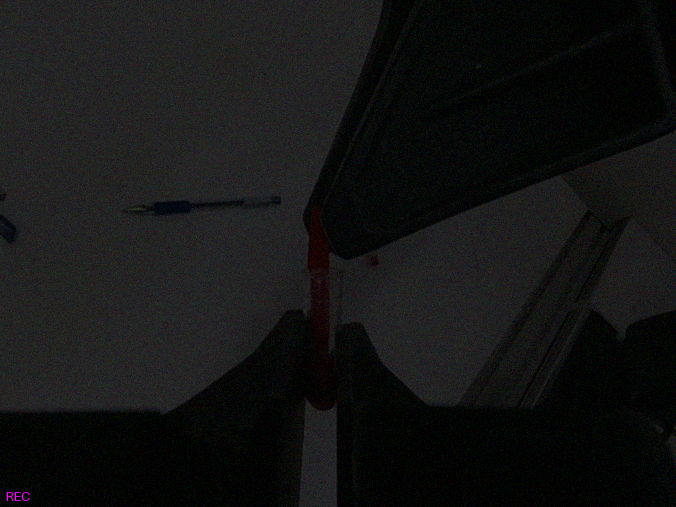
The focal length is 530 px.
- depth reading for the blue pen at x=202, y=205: 45.2cm
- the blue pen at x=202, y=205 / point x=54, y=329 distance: 15.2cm
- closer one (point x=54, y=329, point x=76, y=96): point x=54, y=329
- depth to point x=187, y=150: 47.2cm
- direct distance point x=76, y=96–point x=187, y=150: 9.9cm
